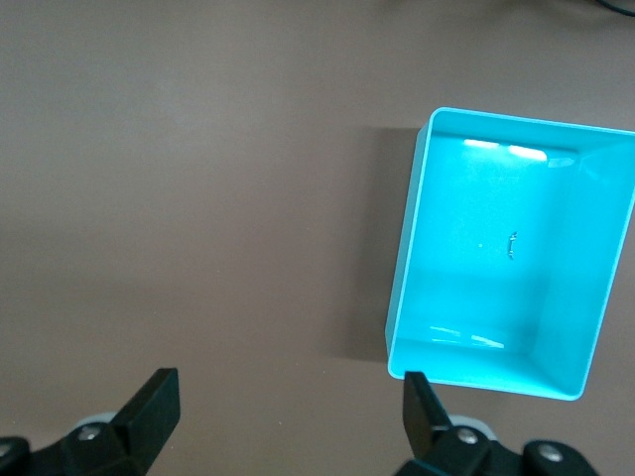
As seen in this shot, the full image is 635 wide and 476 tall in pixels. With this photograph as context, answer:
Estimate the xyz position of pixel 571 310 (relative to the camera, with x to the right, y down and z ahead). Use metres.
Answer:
(0.327, 0.093, 0.494)

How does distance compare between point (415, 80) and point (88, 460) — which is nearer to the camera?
point (88, 460)

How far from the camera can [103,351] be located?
0.583m

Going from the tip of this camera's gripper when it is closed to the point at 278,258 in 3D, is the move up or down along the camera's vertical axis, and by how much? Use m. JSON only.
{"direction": "up", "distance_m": 0.033}

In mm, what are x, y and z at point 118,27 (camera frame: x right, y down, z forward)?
(-268, -282, 506)

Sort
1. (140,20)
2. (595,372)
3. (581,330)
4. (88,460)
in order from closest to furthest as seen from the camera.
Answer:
(88,460), (581,330), (140,20), (595,372)

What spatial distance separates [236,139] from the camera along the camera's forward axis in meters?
0.526

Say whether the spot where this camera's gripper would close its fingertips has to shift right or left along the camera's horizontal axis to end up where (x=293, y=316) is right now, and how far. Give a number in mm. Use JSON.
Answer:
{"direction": "left", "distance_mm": 29}

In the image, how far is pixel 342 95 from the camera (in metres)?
0.513

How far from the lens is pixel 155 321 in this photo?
1.878ft

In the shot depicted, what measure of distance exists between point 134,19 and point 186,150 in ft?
0.593

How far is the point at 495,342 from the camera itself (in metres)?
0.563

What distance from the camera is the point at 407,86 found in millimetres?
509

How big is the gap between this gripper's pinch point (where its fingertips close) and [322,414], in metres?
0.476

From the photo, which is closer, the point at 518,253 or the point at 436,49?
the point at 436,49

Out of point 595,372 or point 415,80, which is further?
point 595,372

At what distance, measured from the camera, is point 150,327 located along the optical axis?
0.574 metres

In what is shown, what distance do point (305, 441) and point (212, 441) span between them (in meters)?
0.146

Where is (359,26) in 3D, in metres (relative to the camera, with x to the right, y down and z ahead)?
(0.052, -0.279, 0.498)

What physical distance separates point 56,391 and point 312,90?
600 mm

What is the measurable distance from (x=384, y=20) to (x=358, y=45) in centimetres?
4.5

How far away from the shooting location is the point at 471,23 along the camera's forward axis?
494mm

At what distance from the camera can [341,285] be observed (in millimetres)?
556

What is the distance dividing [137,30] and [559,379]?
2.366 ft

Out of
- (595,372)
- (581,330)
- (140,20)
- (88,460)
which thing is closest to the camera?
(88,460)

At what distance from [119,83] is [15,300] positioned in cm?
36.1

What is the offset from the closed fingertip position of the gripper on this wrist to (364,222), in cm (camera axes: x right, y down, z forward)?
(7.4, -8.3, 37.6)
